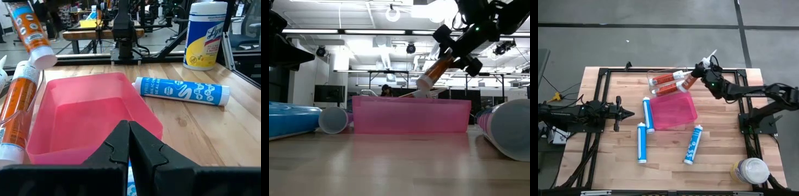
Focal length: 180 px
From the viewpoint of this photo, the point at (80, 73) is 659 mm away.
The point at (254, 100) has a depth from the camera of 464 mm.
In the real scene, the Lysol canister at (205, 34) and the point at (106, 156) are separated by 636 mm, point to point.
